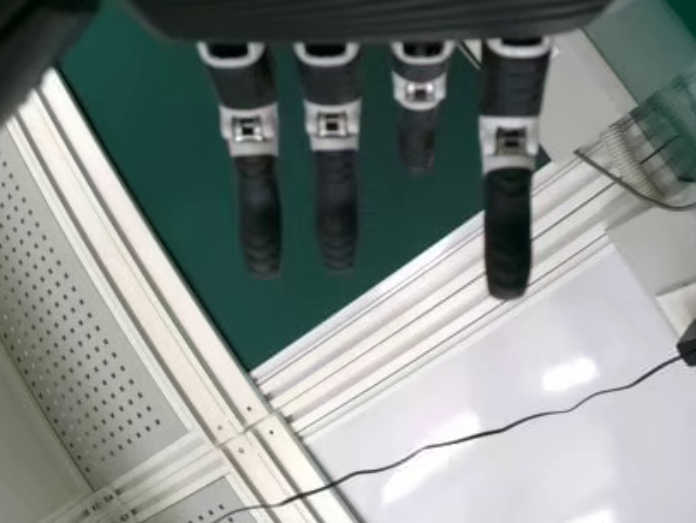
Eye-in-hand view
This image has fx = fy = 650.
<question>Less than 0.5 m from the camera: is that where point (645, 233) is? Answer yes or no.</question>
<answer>no</answer>
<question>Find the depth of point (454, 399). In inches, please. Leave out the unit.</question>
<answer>29.9</answer>
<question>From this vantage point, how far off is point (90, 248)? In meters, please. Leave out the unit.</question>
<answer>0.830</answer>
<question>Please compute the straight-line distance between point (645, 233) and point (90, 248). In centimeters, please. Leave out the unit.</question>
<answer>68.1</answer>
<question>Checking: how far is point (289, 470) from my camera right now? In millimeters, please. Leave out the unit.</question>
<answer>823</answer>
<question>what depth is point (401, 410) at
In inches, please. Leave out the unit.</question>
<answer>30.8</answer>
